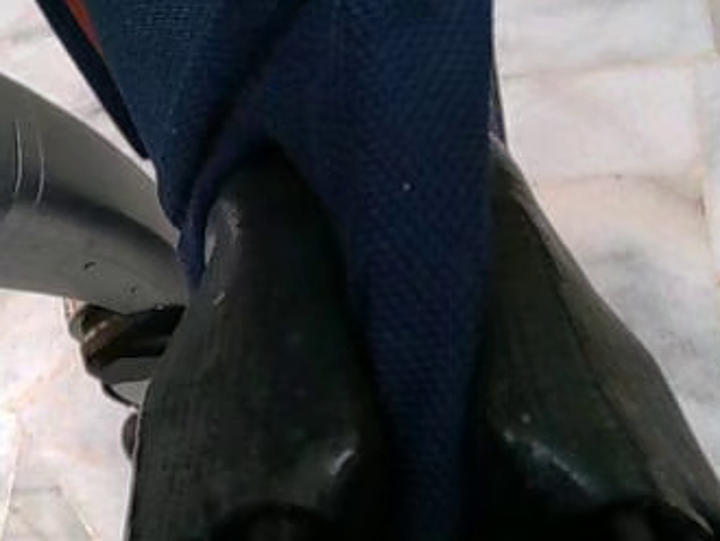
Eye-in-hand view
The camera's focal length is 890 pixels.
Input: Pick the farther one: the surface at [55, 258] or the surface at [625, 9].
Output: the surface at [625, 9]
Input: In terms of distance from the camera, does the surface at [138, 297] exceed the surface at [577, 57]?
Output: no
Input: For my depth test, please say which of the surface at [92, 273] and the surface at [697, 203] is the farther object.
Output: the surface at [697, 203]
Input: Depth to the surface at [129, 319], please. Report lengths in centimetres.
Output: 47.5 cm
